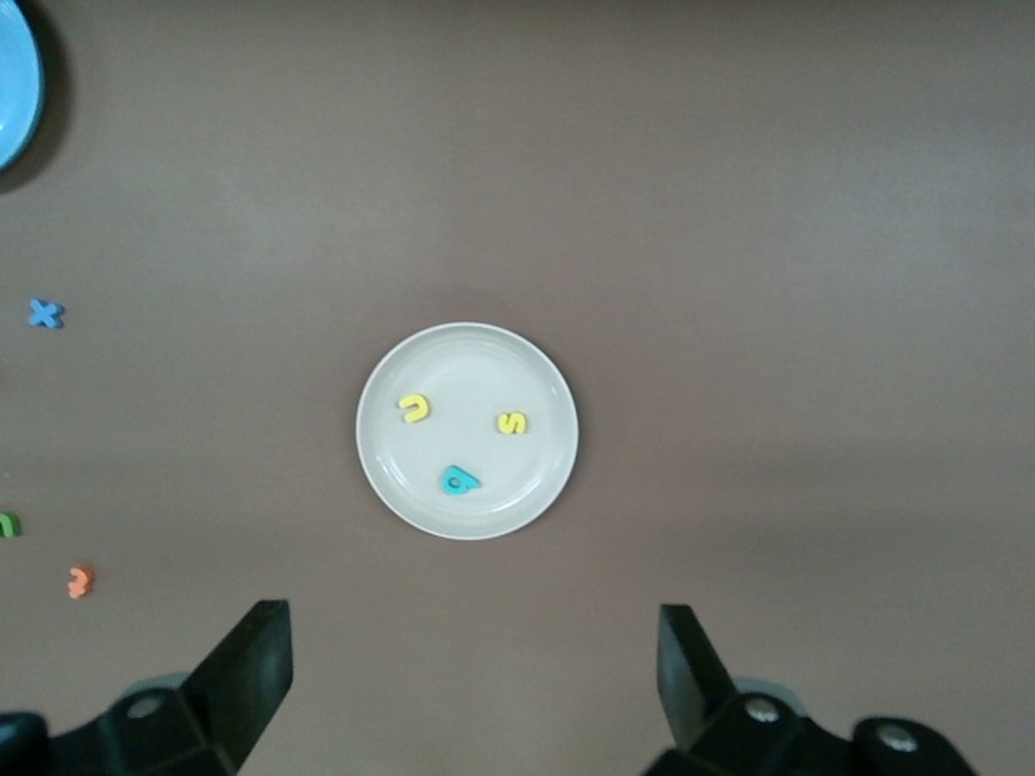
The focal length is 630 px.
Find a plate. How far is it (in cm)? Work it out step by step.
Position in the image: (464, 416)
Endpoints: (356, 430), (576, 430)
Span in pixels = 576 - 356 = 220 px
Real span ~ 19.8 cm
Distance = focal length * real span / span in pixels = 630 * 19.8 / 220 = 56.7 cm
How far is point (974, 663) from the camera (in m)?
0.602
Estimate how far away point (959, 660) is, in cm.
60.2
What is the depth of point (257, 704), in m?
0.130
